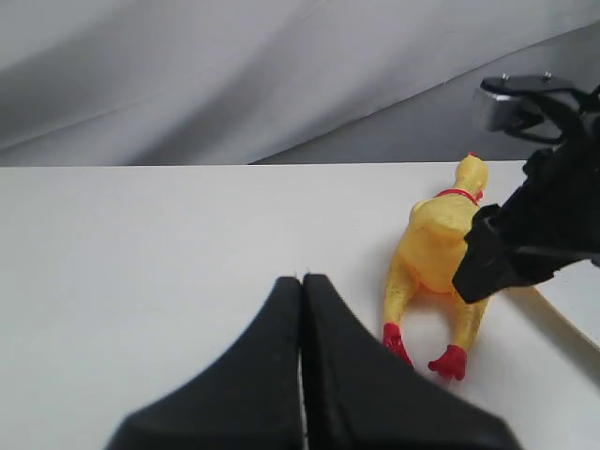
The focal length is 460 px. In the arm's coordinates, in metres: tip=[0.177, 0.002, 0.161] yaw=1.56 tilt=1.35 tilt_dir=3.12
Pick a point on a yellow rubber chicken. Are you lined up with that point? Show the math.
Yellow rubber chicken: at (433, 239)
Going straight down, the gripper lands: below the image
Error right in the image ≈ 0.108 m
Error up in the image ≈ 0.208 m
Image right, in the arm's axes = (cos(yaw), sin(yaw)) = (cos(1.56), sin(1.56)) = (0.011, 1.000)
Image up, in the arm's axes = (-sin(yaw), cos(yaw)) = (-1.000, 0.011)
Move = error right * image right + error up * image up = 0.108 * (0.011, 1.000) + 0.208 * (-1.000, 0.011) = (-0.207, 0.110) m
Target = tip + move = (0.177, 0.002) + (-0.207, 0.110) = (-0.030, 0.112) m
Length of the move = sqrt((-0.207)^2 + 0.110^2) = 0.234 m
Lined up (within 0.02 m)? 0.234 >= 0.02, so no
